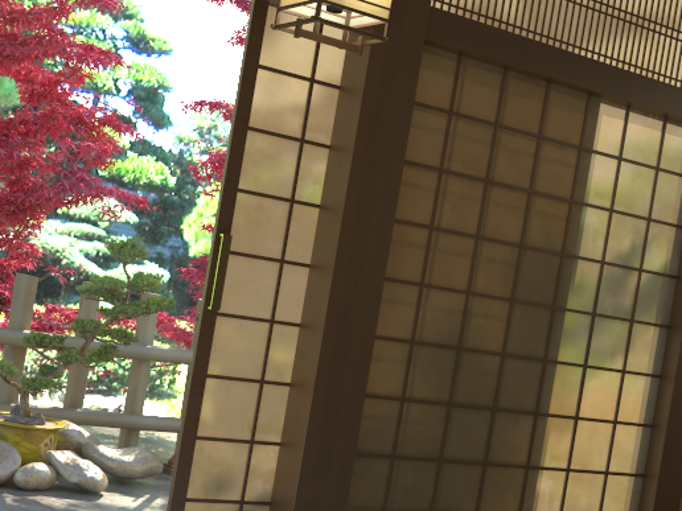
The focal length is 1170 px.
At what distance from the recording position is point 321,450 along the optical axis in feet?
15.5

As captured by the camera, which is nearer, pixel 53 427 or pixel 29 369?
pixel 53 427

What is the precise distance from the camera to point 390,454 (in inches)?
197

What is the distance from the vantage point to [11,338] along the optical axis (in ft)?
22.0

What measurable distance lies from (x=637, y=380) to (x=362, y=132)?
2.05 meters

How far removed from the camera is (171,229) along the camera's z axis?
1099 centimetres

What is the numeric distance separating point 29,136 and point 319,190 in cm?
346

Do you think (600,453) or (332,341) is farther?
(600,453)

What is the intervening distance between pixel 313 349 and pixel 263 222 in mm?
551

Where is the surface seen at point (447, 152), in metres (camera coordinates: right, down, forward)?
(0.46, -0.44, 5.05)

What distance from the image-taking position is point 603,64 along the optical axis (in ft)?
17.6

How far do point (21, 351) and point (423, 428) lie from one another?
9.36ft

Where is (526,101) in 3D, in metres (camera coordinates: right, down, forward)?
(0.83, -0.69, 5.27)

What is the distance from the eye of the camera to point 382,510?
16.4 feet

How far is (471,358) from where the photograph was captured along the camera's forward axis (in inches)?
205

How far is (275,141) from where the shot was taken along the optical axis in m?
4.74

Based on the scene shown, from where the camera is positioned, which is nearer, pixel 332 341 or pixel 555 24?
pixel 332 341

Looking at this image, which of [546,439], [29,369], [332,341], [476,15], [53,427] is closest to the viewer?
[332,341]

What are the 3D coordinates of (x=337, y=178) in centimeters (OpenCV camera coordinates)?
(-1, -31, 476)

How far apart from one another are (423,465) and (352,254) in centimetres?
105

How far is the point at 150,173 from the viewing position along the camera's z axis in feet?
35.8

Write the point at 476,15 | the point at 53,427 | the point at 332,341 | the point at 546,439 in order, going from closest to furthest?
the point at 332,341, the point at 476,15, the point at 546,439, the point at 53,427

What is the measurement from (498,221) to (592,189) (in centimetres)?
58
